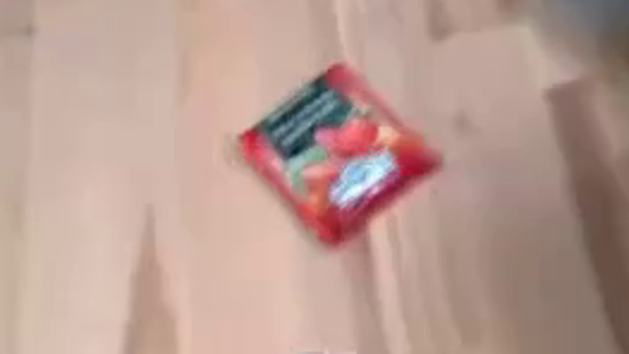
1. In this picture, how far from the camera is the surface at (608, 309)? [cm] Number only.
31.6
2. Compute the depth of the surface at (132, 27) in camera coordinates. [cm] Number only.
44.3
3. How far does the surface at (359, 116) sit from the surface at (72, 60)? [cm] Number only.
17.5
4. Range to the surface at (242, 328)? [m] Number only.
0.345
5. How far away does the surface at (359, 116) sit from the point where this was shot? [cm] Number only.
37.9
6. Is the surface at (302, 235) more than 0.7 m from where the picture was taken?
no
